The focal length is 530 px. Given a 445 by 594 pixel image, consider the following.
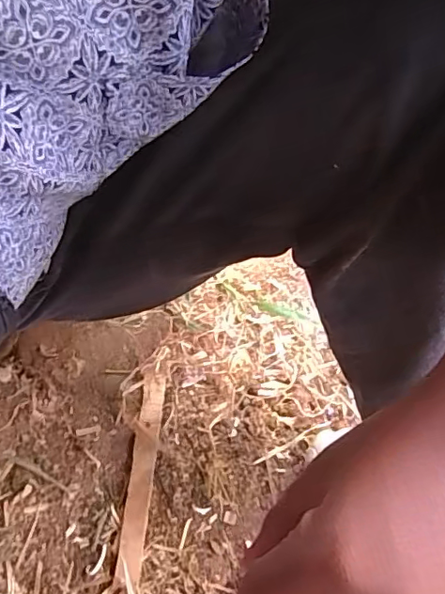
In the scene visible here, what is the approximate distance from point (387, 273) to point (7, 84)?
9.13 inches

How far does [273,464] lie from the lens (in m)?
0.535

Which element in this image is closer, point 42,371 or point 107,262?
point 107,262

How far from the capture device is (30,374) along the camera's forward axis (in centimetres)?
52.9

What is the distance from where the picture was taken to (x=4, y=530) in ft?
1.492

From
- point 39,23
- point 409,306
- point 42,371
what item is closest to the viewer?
point 39,23

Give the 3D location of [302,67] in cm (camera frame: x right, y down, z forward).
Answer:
(4.2, -12.0, 27.6)

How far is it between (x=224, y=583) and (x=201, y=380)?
18.8 centimetres

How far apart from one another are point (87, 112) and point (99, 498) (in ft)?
1.200

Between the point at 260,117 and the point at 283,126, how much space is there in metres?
0.015

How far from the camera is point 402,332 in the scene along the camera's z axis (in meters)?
0.345

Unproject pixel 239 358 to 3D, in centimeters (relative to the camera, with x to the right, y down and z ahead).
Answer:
(1.9, 6.7, 57.7)

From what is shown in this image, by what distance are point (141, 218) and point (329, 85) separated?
14.8 cm

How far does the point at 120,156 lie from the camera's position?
30.7 cm

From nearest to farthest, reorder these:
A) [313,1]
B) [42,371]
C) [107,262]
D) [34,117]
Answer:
[34,117]
[313,1]
[107,262]
[42,371]

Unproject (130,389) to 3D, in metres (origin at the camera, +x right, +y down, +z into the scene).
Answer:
(-0.093, 0.094, 0.534)

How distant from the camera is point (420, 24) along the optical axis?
0.824 ft

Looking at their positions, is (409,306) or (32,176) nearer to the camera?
(32,176)

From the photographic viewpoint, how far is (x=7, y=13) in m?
0.187

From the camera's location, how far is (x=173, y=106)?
26.8cm

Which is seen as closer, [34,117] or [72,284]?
[34,117]

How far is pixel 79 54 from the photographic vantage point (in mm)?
219

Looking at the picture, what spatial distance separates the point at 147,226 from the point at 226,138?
0.086m
